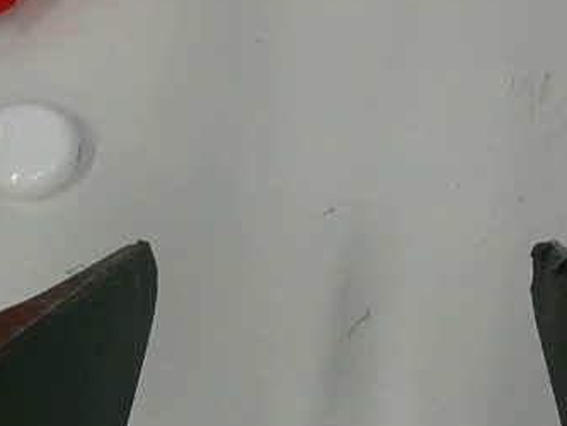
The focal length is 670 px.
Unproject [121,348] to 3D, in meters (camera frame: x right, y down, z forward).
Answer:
(-0.030, 0.025, 0.130)

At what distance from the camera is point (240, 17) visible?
1.248 ft

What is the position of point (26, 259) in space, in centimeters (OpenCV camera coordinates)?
(-11.9, 2.1, 32.5)

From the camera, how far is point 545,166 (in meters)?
0.358

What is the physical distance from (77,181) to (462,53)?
8.85 inches

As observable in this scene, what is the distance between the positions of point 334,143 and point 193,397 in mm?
146

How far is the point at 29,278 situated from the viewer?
1.056ft

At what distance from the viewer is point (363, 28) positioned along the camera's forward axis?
383mm

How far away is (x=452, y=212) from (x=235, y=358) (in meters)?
0.133

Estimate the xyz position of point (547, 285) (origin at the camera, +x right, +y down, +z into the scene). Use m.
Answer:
(0.055, 0.015, 0.133)

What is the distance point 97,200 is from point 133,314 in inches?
8.26

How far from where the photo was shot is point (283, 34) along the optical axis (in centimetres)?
37.8

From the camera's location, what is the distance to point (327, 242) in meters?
0.336

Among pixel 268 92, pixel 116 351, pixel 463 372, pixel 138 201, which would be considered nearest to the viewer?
pixel 116 351

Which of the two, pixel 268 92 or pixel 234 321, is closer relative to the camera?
pixel 234 321

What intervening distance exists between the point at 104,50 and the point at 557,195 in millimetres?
260

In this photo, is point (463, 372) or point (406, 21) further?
point (406, 21)

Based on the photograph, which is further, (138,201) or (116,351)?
(138,201)

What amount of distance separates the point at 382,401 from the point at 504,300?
81 millimetres

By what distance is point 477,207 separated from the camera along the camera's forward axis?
1.138 ft

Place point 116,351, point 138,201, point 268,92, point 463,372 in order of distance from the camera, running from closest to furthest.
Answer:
1. point 116,351
2. point 463,372
3. point 138,201
4. point 268,92

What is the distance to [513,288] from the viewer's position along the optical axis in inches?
13.08

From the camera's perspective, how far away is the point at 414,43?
0.381 meters
